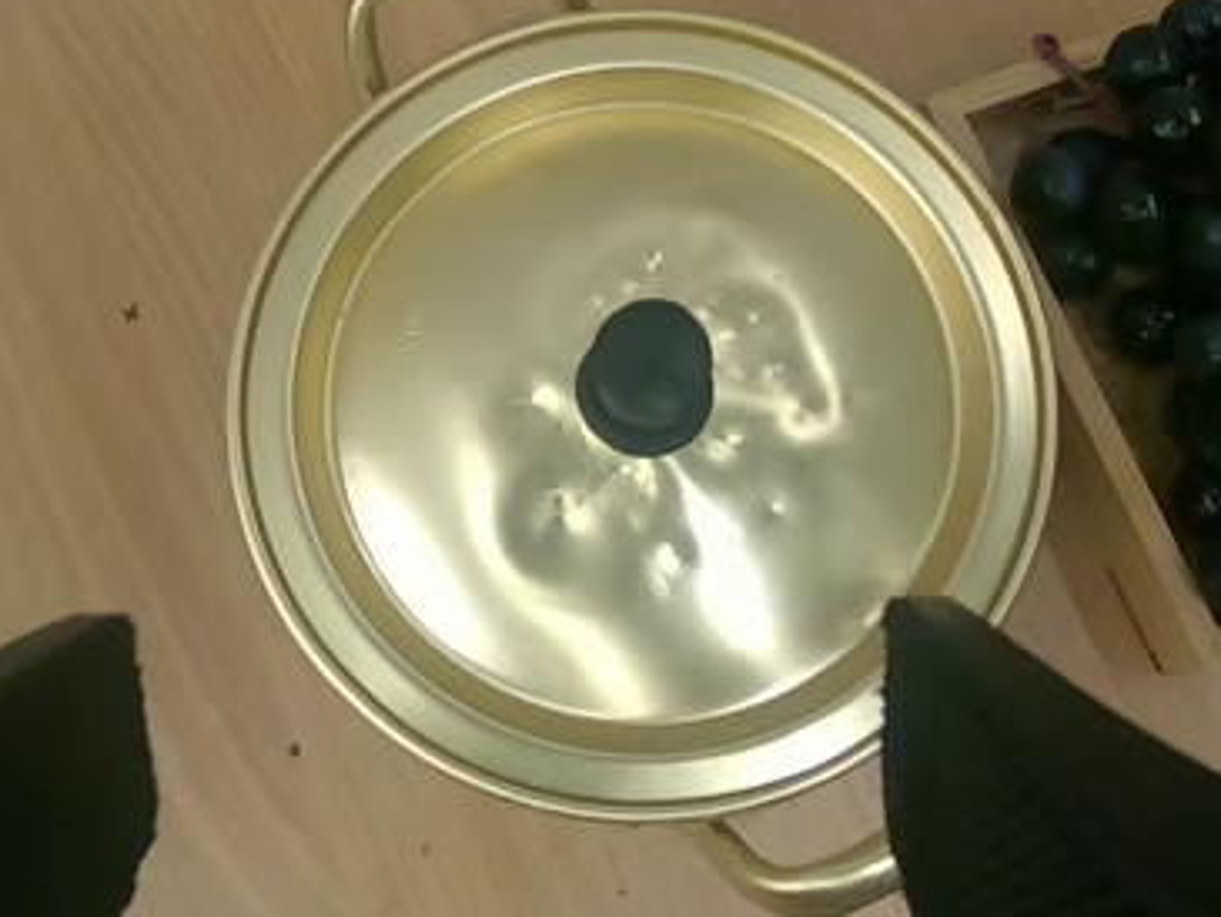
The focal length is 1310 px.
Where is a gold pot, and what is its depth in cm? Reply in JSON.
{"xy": [643, 366], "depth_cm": 24.4}
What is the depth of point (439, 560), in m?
0.26
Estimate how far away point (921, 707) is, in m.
0.11
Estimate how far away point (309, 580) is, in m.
0.26
